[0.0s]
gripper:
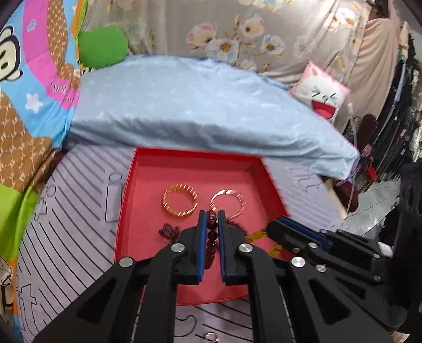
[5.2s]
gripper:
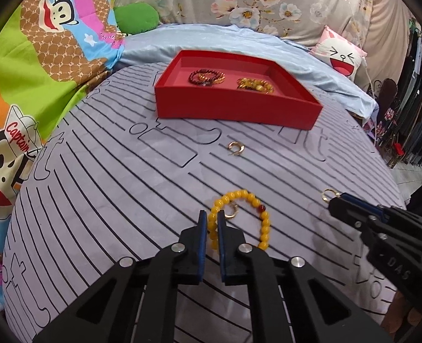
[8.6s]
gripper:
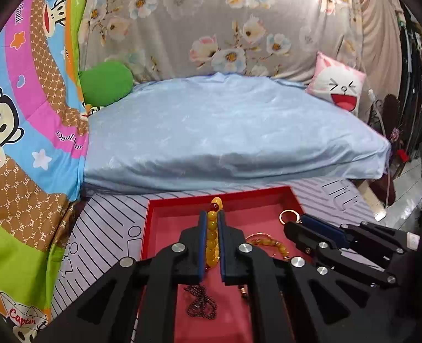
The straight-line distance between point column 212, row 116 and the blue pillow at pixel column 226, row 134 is 13.0 centimeters.
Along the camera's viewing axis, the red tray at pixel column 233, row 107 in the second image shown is 21.2 centimeters out.
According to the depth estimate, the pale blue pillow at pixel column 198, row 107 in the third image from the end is 46.7 centimeters from the camera.
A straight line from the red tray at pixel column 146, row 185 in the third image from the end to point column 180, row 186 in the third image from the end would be 6.1 centimeters long.
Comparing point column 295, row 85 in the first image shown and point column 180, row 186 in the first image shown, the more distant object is point column 295, row 85 in the first image shown.
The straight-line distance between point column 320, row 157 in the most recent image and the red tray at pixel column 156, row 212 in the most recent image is 44.6 centimeters.
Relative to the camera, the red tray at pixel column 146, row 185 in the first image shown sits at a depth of 28.0 centimeters.
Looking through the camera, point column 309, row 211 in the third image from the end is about 32.0 centimeters away.
